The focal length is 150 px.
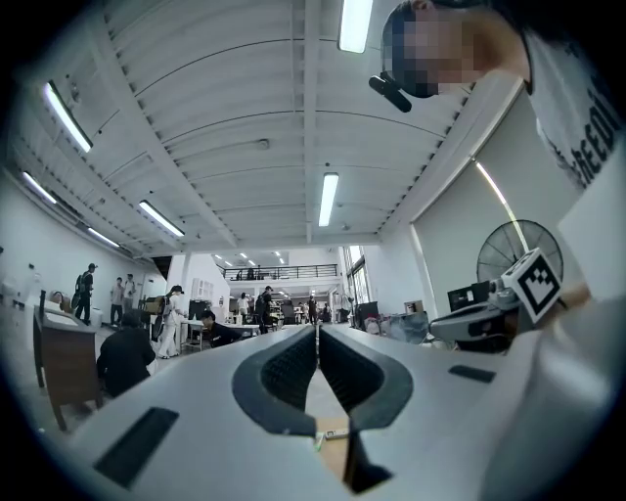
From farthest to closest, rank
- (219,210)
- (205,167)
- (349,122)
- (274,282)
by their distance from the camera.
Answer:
(274,282) > (219,210) > (205,167) > (349,122)

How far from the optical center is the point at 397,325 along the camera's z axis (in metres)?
2.234

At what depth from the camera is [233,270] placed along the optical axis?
221.03 inches

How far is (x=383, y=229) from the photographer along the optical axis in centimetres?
348.9

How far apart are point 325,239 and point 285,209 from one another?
1.386 meters

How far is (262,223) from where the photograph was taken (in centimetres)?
309.5

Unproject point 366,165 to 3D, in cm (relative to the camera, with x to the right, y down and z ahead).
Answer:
(76.0, -125.7, 188.4)

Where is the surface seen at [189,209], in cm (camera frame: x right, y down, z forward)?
(-248.4, -84.5, 234.3)

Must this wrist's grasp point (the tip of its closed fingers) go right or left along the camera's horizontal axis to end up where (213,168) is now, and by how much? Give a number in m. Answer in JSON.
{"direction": "left", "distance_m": 1.431}

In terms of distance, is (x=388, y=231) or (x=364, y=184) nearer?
(x=364, y=184)

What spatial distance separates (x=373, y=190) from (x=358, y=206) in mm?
480

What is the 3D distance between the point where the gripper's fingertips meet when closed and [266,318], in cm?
419.5

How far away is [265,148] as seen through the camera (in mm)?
1518

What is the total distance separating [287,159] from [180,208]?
2.395 meters

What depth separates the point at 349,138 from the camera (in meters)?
1.501

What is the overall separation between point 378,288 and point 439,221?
255.7 centimetres

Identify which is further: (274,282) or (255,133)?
(274,282)

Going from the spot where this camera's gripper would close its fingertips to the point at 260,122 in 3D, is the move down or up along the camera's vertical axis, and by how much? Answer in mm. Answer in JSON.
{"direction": "up", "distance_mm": 1475}

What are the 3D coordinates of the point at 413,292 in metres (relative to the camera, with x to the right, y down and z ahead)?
(2.016, 0.813, 2.594)

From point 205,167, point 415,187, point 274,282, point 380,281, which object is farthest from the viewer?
point 274,282

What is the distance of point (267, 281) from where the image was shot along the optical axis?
5636 mm

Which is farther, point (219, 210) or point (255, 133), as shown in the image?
point (219, 210)

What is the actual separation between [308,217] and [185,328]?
13.497 feet

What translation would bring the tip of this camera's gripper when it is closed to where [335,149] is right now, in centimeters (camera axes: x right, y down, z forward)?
(27.3, -137.3, 152.9)

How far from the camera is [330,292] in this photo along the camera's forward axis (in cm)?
614.7

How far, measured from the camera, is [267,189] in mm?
2205

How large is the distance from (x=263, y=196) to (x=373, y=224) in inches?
100.65
